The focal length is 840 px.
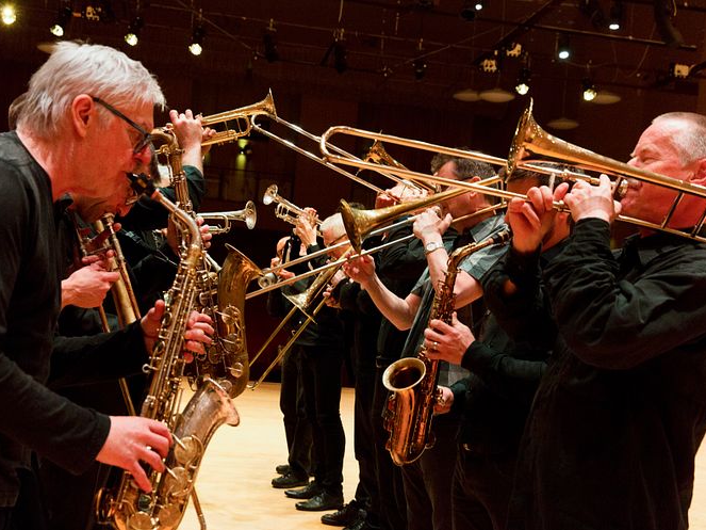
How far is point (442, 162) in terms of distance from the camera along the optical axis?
151 inches

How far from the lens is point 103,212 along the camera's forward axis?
253 centimetres

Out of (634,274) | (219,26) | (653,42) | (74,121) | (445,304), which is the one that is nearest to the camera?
(74,121)

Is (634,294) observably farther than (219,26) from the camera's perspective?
No

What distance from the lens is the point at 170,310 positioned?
7.46 ft

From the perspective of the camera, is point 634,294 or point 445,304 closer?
point 634,294

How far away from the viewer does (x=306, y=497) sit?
5.29 meters

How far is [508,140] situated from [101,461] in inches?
496

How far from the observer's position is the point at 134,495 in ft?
6.77

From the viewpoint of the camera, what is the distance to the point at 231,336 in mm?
3344

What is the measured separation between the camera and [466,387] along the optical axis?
2.87 metres

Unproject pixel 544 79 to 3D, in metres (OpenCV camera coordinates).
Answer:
(3.17, -3.06, 13.87)

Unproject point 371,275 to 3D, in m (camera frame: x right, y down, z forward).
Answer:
(0.08, 0.05, 3.58)

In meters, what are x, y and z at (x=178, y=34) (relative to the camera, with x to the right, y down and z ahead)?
(-2.57, -3.39, 12.30)

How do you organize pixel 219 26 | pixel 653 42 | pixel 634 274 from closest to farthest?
pixel 634 274
pixel 653 42
pixel 219 26

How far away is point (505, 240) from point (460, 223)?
2.86ft

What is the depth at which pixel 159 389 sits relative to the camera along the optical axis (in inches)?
87.5

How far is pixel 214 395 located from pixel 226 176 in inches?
420

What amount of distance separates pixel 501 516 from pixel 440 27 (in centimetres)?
1104

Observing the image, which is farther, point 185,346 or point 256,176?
point 256,176

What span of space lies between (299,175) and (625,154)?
5100mm

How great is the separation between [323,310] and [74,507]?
2.47 m

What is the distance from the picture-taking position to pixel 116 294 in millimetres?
2908
